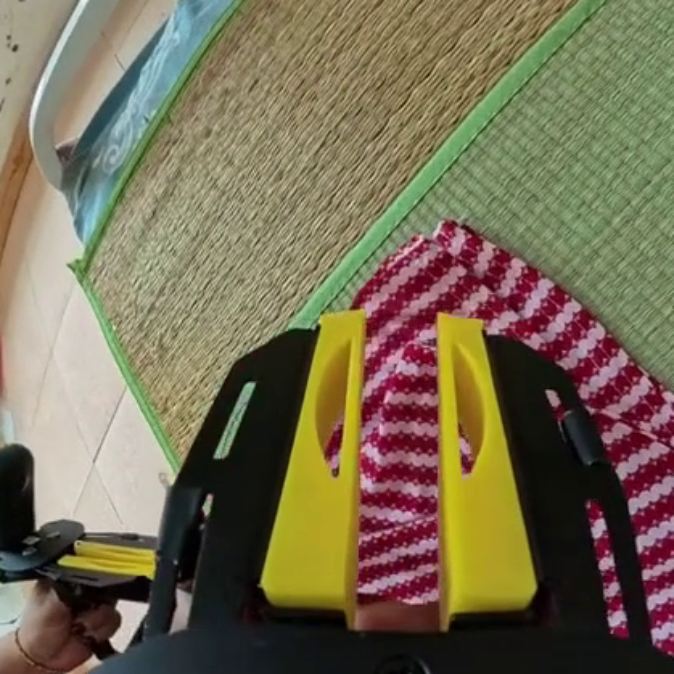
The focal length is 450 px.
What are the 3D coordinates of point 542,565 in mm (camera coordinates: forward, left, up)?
(60, -31, -36)

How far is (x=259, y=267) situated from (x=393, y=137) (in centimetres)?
14.5

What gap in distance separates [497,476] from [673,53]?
265 millimetres

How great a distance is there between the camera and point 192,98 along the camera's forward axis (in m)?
0.402

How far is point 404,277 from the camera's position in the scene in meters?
0.274

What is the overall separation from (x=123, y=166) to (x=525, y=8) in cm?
43.1

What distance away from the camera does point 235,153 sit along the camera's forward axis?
37.0cm

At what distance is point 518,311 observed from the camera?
0.235 metres

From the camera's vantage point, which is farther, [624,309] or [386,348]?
[386,348]

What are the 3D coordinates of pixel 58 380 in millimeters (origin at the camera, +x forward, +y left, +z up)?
(1926, 1309, -200)

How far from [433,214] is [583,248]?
0.309ft

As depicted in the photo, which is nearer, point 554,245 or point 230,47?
point 554,245

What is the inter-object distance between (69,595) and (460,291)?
0.396 metres

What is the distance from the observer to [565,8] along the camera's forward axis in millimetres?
210

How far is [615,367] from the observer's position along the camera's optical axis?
0.675 feet

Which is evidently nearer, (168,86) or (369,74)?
(369,74)

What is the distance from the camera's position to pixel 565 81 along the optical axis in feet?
0.710

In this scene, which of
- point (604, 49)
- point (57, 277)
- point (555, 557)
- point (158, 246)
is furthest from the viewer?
point (57, 277)

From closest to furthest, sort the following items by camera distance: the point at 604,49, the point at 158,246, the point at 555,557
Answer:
the point at 555,557, the point at 604,49, the point at 158,246

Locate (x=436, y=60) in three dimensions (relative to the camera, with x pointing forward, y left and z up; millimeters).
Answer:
(263, -61, 185)

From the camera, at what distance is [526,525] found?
0.066 m

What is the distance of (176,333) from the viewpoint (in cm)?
42.3

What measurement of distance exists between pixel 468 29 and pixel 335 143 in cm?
12.3
